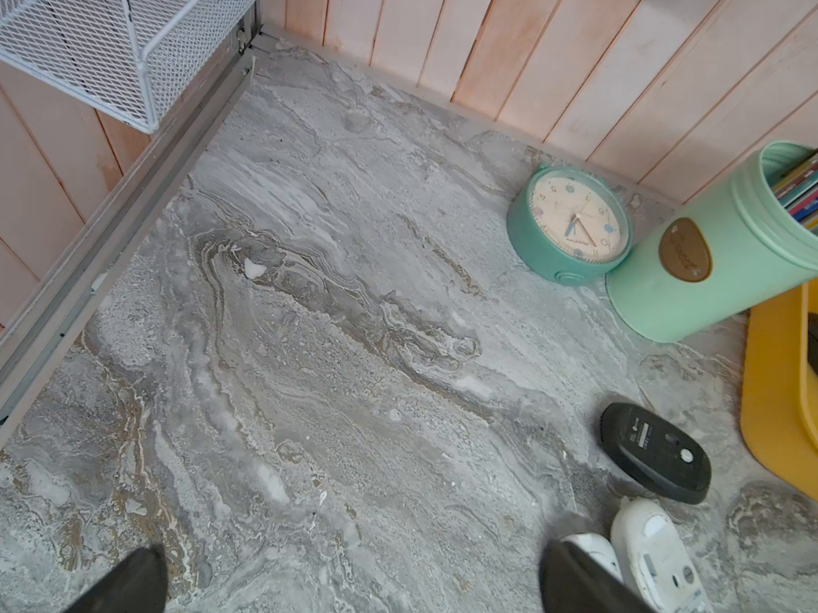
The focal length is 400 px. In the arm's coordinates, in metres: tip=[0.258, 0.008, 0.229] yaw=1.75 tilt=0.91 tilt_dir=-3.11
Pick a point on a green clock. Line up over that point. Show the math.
Green clock: pixel (570, 225)
Going straight down, the gripper lands at: (300, 537)
Error right in the picture ≈ 0.257 m
Error up in the picture ≈ 0.265 m
Picture right, in the arm's axes = (cos(yaw), sin(yaw)) = (cos(1.75), sin(1.75)) = (-0.178, 0.984)
Picture up, in the arm's axes = (-sin(yaw), cos(yaw)) = (-0.984, -0.178)
Move = error right × picture right + error up × picture up = 0.257 × (-0.178, 0.984) + 0.265 × (-0.984, -0.178) = (-0.307, 0.206) m
Target = tip + move = (0.258, 0.008) + (-0.307, 0.206) = (-0.049, 0.214) m
Length of the move = √((-0.307)² + 0.206²) = 0.370 m
Lined up before moving (within 0.02 m)? 0.370 ≥ 0.02, so no
